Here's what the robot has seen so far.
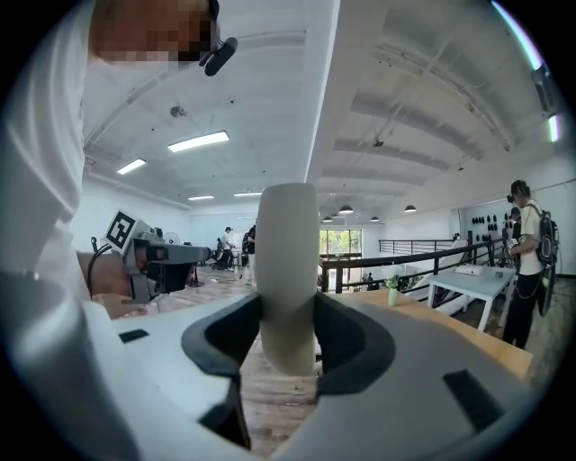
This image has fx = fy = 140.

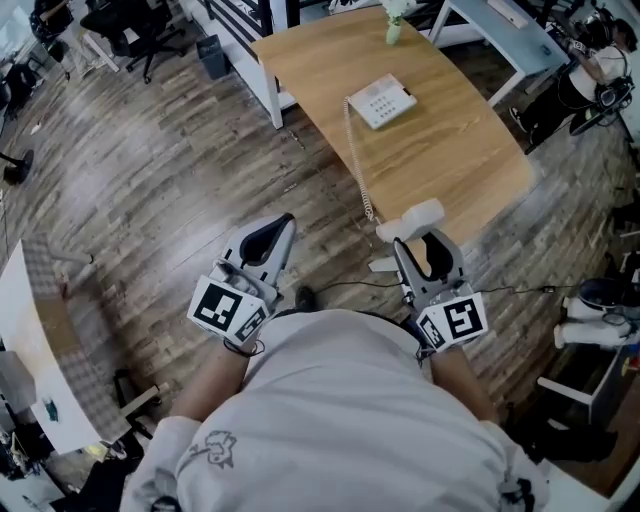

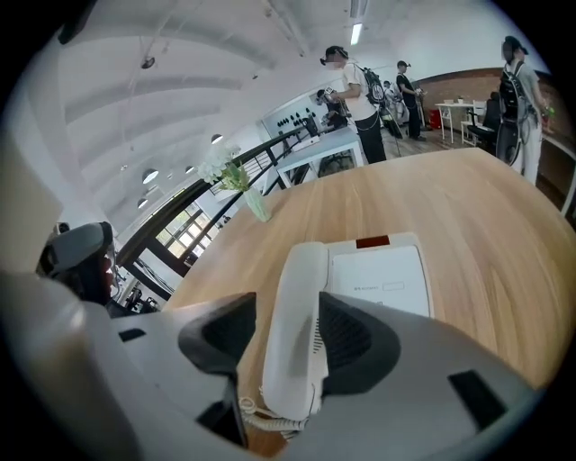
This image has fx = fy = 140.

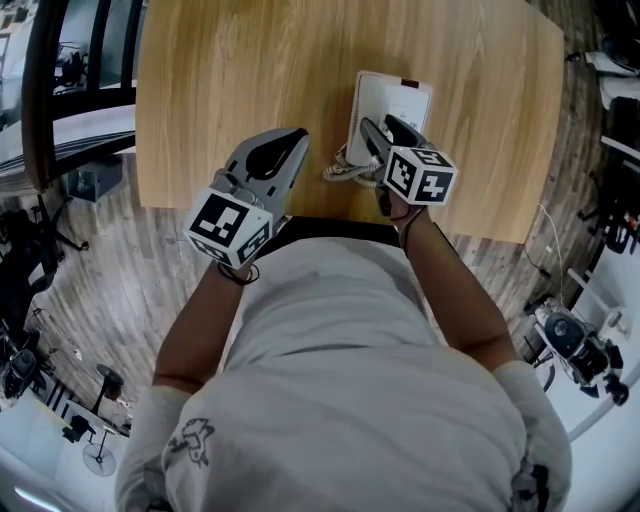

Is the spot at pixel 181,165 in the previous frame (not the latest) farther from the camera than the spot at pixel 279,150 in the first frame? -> Yes
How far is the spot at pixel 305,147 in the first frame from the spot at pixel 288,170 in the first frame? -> 137 centimeters
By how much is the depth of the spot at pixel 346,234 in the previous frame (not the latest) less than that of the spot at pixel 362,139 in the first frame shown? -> 272 centimeters
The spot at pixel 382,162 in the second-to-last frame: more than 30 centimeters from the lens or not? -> Yes
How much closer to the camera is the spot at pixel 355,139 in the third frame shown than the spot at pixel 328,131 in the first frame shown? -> 15 centimeters
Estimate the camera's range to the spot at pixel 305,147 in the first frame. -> 353 centimeters
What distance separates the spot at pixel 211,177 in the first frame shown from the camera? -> 497 centimeters
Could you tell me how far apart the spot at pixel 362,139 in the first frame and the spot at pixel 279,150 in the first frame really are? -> 236 centimeters
